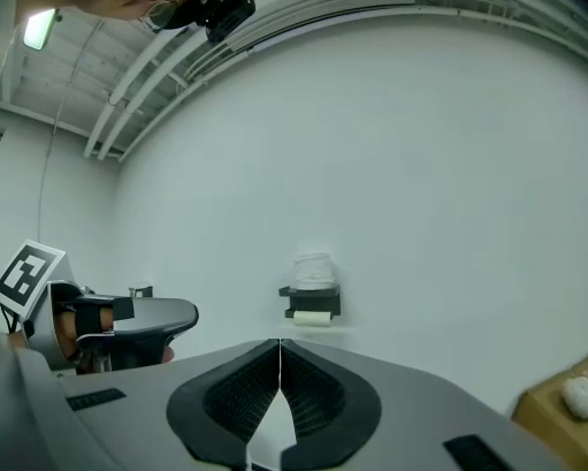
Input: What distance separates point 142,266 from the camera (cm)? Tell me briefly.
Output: 95.9 centimetres, roughly.
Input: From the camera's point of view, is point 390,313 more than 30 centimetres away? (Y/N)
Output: Y
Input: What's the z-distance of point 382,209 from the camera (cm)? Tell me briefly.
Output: Point 382,209 sits about 50.0 centimetres away.
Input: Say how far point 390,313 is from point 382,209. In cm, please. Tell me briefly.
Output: Approximately 31.3 centimetres.
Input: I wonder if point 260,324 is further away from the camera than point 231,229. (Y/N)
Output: N
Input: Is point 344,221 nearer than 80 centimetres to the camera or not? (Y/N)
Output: Y
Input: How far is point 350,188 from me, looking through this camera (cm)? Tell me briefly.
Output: Close to 54.5 centimetres.
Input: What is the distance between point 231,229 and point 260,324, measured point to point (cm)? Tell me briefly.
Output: They're about 39.2 centimetres apart.
